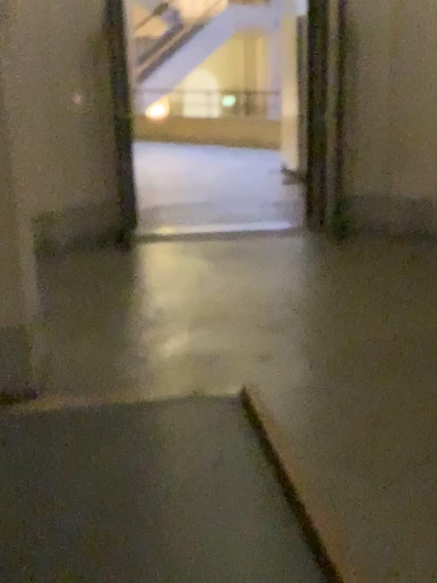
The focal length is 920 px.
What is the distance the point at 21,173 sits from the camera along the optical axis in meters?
4.54

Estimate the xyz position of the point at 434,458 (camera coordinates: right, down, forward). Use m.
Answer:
(0.82, 0.63, 3.40)

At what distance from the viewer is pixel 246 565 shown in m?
2.39

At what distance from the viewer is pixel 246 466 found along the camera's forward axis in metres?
3.11

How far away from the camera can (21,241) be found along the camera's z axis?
412 centimetres

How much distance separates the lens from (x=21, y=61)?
4682 mm

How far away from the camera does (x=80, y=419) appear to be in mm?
3738

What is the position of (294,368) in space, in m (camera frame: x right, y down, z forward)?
(0.37, 0.37, 4.41)

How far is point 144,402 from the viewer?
156 inches

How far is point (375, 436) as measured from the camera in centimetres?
361

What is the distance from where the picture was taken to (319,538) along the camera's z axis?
2.36 meters
